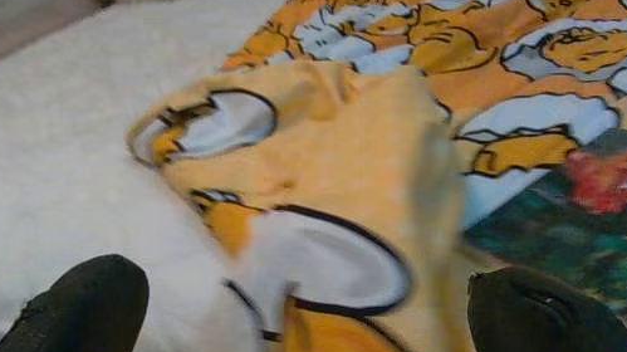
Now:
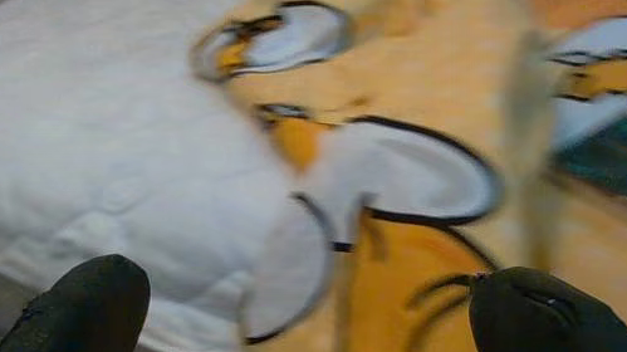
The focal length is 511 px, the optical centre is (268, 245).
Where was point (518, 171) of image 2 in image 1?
[426, 260]
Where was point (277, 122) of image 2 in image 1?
[209, 207]
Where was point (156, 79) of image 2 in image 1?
[95, 164]
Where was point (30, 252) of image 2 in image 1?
out of view
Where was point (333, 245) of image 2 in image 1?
[262, 334]
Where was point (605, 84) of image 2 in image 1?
[508, 160]
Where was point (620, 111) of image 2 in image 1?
[522, 186]
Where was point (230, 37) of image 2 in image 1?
[165, 123]
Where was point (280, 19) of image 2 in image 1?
[211, 106]
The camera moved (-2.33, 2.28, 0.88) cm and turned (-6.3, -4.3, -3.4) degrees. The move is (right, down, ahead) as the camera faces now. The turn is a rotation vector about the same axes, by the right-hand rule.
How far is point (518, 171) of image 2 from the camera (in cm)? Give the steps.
Match in image 1: (426, 260)
Lens distortion: small
With the camera's turn undone = (426, 260) rotated by (6.3, 4.3, 3.4) degrees = (470, 214)
Parallax in x = 470 - 518 = -48 px
Pixels from centre = 470 - 268 = 202 px
Depth = (focal length · move right - pixels from centre · move ahead) / parallax = (511 · (-2.33) - 202 · 0.88) / (-48) = (-1190.63 - 177.76) / (-48) = -1368.39 / (-48) = 28.5 cm
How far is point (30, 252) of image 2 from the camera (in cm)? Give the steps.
Match in image 1: out of view, so can't triangulate
Estimated depth ≈ 56.4 cm
